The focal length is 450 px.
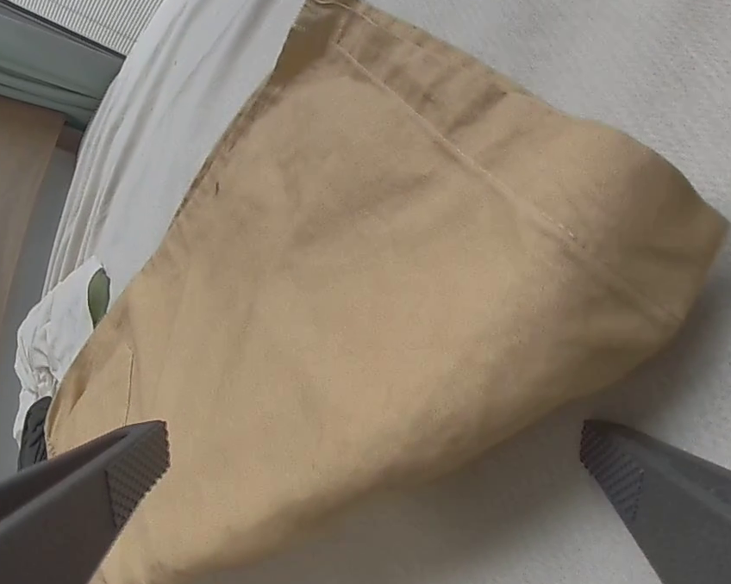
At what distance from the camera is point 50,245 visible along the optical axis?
1.031 metres

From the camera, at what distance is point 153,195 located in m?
0.403

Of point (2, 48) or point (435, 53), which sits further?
point (2, 48)

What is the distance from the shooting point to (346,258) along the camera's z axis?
0.138 m

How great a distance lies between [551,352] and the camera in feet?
0.253

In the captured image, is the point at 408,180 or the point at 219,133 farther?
the point at 219,133

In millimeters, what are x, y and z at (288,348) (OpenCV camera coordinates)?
(-24, 18, 137)

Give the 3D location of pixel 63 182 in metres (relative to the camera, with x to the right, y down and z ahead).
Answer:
(-0.878, -0.285, 1.114)

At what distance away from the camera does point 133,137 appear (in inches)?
20.92

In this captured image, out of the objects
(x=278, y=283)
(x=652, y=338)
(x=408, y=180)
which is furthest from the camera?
(x=278, y=283)

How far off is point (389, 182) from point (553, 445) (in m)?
0.088

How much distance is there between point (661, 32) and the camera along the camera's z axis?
0.088m

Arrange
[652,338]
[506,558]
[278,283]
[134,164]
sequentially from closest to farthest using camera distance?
[652,338] → [506,558] → [278,283] → [134,164]

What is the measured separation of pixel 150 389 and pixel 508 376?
20.4 cm

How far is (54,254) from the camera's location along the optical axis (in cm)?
91.5

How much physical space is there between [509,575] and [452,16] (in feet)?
0.599

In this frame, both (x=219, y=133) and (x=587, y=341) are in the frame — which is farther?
(x=219, y=133)

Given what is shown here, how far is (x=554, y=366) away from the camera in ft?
0.254

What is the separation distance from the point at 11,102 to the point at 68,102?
188mm

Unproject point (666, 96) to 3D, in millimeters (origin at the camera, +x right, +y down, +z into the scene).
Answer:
(73, -44, 87)

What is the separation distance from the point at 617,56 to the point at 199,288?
0.212 m

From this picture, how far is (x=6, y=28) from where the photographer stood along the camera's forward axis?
2.793 feet

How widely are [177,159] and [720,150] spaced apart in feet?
1.270
